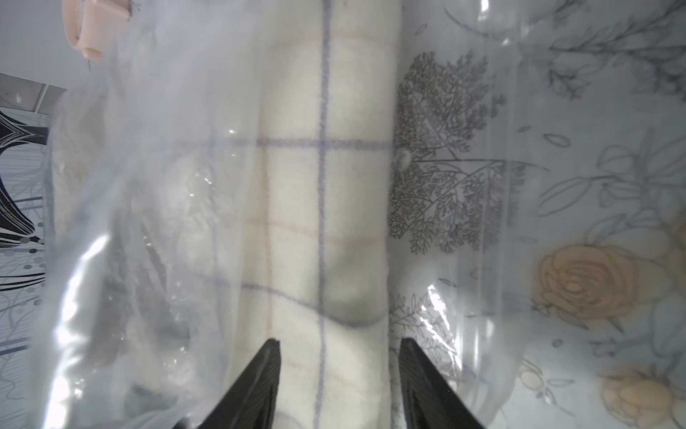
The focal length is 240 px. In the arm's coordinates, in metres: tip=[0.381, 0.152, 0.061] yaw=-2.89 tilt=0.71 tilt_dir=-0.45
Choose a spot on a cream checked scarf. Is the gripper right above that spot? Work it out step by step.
Cream checked scarf: pixel (326, 185)
Going straight down, the gripper lands at: (359, 334)
Gap right in the image ≈ -0.008 m
Gap up in the image ≈ 0.061 m
Image right, in the arm's axes = (cos(yaw), sin(yaw)) = (cos(-2.89), sin(-2.89)) = (-0.969, -0.249)
Image up, in the arm's axes = (-sin(yaw), cos(yaw)) = (0.249, -0.969)
Move = gap right × image right + gap up × image up = -0.008 × (-0.969, -0.249) + 0.061 × (0.249, -0.969) = (0.023, -0.057) m
Target = tip + move = (0.381, 0.152) + (0.023, -0.057) = (0.404, 0.095) m
Distance to move = √(0.023² + (-0.057)²) = 0.061 m
Lined up (within 0.02 m)? 0.061 ≥ 0.02, so no
